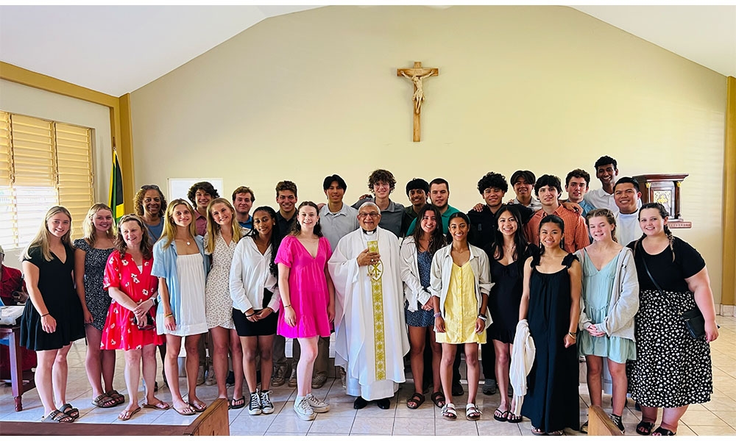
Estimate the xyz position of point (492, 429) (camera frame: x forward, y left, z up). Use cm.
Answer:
(311, -78, -130)

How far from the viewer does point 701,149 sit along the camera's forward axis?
18.9 ft

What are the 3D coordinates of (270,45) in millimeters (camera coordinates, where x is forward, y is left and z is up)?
(6090, 1185, 2134)

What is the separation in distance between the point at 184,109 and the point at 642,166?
5.51 m

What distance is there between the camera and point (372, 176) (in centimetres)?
391

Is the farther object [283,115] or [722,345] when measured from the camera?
[283,115]

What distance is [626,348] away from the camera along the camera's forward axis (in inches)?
115

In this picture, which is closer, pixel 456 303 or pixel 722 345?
pixel 456 303

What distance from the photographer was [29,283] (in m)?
3.11

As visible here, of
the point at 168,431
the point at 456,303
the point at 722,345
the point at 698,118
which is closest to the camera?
the point at 168,431

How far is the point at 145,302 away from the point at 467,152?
13.0 ft

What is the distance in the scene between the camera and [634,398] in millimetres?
2977

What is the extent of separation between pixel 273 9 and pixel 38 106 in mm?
2706

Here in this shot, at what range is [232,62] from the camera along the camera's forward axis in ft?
20.1

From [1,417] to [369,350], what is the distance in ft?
8.33

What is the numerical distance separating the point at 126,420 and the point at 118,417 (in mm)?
86

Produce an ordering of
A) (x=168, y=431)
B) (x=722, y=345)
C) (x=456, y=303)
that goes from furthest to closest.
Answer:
(x=722, y=345), (x=456, y=303), (x=168, y=431)

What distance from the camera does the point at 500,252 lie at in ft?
10.5

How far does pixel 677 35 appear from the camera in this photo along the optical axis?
17.3 feet

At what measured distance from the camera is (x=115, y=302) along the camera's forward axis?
3281 mm

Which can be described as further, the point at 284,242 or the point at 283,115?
the point at 283,115

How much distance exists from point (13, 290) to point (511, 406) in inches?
155

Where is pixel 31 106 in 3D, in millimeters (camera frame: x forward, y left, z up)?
(4773, 3208, 1091)
